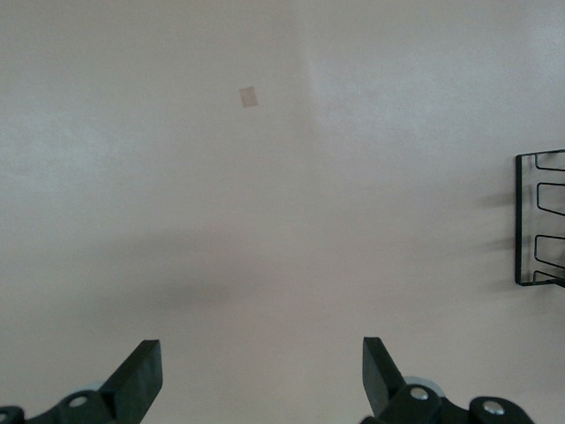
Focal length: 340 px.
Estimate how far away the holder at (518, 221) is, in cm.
58.5
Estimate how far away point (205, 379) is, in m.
0.615
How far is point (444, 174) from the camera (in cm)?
56.4
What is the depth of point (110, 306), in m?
0.593
